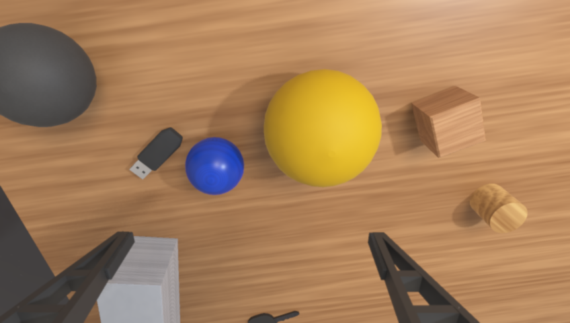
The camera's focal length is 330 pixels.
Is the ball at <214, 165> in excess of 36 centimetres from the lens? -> no
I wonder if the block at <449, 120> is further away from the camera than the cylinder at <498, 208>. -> no
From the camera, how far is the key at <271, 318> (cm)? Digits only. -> 32.8
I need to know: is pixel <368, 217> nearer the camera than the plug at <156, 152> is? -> no
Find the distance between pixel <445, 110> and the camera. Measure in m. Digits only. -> 0.210
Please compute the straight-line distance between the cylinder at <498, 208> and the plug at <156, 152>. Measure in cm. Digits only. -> 25.5
